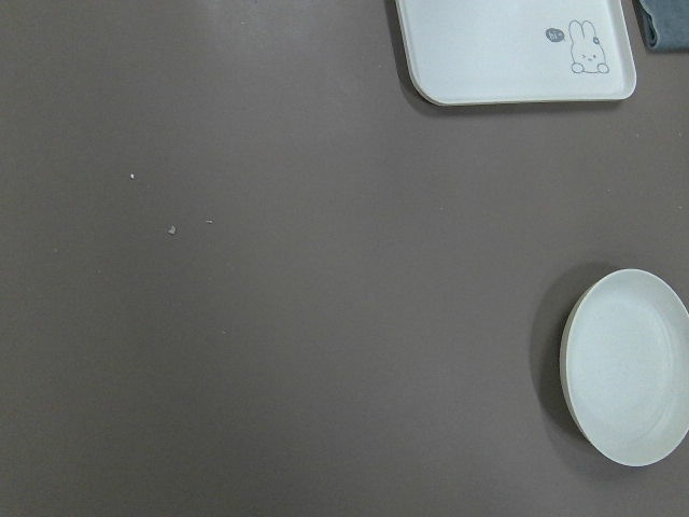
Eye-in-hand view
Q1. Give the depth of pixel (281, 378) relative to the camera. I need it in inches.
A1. ~15.5 inches

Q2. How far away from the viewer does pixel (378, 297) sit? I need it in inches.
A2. ~17.2 inches

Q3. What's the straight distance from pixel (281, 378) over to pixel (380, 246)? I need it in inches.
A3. ~5.6 inches

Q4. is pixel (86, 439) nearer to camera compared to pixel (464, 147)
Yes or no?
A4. yes

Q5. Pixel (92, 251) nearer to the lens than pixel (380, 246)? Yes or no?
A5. yes

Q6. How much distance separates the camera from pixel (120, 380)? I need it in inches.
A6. ~13.8 inches

